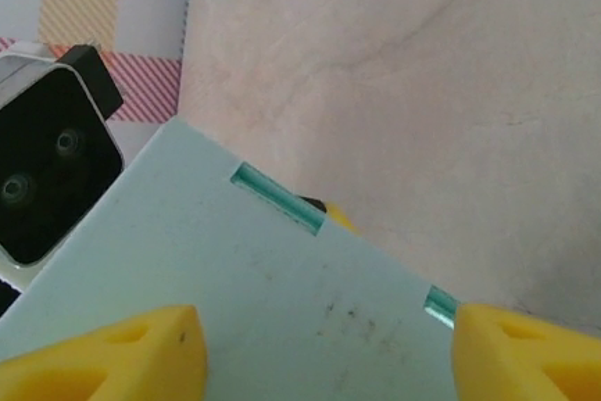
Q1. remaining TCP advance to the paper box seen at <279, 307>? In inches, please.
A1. 0.5in

